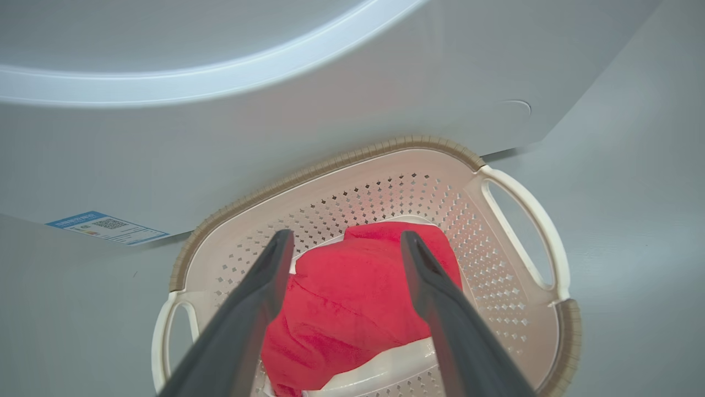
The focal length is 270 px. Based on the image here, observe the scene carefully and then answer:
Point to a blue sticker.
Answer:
(105,226)

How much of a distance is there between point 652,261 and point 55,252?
0.81 m

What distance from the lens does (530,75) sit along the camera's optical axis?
22.5cm

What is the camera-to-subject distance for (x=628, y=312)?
0.35 m

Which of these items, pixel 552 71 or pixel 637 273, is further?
pixel 637 273

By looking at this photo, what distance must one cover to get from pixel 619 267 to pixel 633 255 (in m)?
0.04

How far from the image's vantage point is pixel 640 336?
33.6 cm

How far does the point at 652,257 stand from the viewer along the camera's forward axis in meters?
0.38

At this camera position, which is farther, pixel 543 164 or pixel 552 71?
pixel 543 164

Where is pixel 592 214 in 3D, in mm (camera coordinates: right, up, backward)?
(356, -2, -391)

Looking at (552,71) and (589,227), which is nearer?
(552,71)

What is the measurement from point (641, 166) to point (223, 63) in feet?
2.03

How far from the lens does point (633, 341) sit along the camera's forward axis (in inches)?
13.10

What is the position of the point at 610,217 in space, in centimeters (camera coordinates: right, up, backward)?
(38.6, -0.7, -39.1)

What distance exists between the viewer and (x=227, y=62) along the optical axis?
0.560 feet

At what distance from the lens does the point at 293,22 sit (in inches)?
6.11

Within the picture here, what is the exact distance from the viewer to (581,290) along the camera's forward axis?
0.35 metres

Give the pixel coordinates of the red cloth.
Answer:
(353,298)

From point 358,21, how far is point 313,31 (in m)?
0.03
